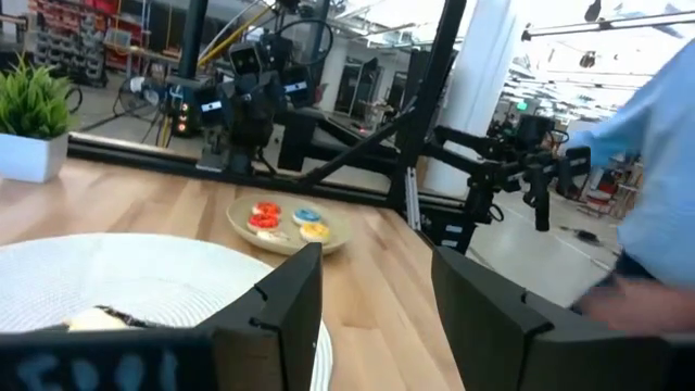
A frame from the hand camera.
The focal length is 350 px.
I need the offset from my fingertips to the white woven placemat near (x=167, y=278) along my own left/right, up/down and forward/back axes. Reply in plain English.
To get to the white woven placemat: 18.1 centimetres left, 12.6 centimetres down and 18.3 centimetres forward.

How far in front of the end effector tip, along its axis, is the beige plate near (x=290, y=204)? Tell me briefly.
Still 39.3 centimetres.

distance left right from fingers to the beige plate? Tell me briefly.
Something like 10.1 centimetres left.

